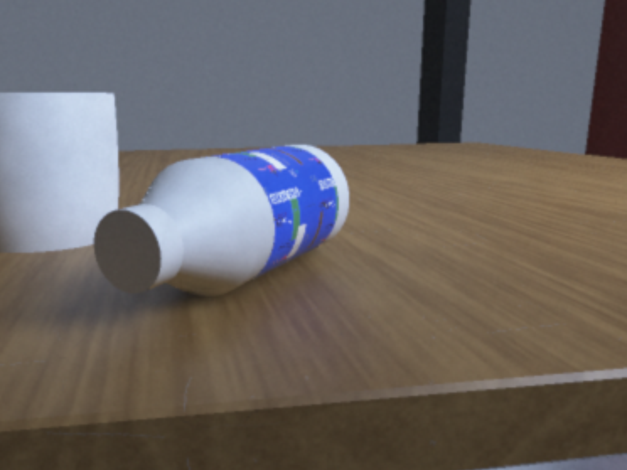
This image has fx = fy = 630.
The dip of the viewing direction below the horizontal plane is 11 degrees.
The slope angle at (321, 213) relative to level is 88 degrees.
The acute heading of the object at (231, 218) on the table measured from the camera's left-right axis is 66 degrees.
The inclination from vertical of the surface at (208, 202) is 37 degrees.
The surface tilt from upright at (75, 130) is 1 degree.
